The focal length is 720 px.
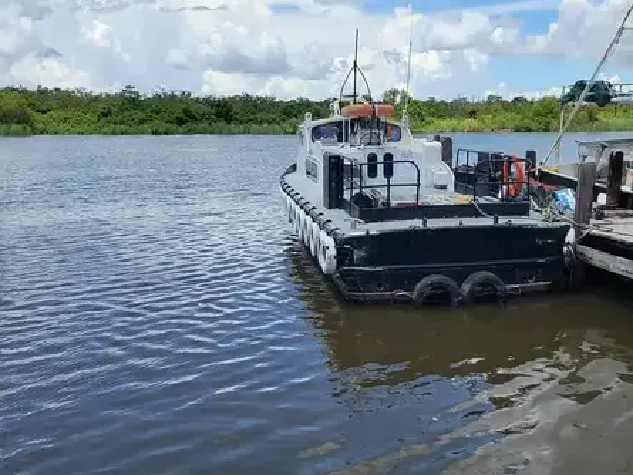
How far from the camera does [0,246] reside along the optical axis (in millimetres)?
17255

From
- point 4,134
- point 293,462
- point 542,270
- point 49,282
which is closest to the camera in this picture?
point 293,462

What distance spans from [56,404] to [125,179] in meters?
26.5

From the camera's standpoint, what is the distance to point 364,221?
11.5 metres

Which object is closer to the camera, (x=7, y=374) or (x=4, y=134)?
(x=7, y=374)

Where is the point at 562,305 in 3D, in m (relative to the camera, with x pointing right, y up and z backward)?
(3.93, -1.08, -11.29)

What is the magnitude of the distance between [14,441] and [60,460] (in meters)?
0.70

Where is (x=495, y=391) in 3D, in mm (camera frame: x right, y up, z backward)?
(2008, -1730, -7955)

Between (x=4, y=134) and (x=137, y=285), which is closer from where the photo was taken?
(x=137, y=285)

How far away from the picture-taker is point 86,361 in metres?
9.22

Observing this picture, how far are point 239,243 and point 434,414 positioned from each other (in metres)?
10.6

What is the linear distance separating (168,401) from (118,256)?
8.49m

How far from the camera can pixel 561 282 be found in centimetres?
1166

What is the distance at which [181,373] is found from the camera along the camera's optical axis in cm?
872

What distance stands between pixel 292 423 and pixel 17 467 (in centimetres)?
250

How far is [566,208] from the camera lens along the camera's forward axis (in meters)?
13.6

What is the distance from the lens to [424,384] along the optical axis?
27.1ft

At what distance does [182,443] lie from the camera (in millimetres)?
6888

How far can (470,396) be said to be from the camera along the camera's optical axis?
7870mm

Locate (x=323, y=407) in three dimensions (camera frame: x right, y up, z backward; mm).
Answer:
(78, -1809, -7675)

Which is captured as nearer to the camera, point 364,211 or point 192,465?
point 192,465

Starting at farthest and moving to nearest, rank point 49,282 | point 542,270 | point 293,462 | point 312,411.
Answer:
point 49,282, point 542,270, point 312,411, point 293,462

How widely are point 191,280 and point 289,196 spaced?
453cm
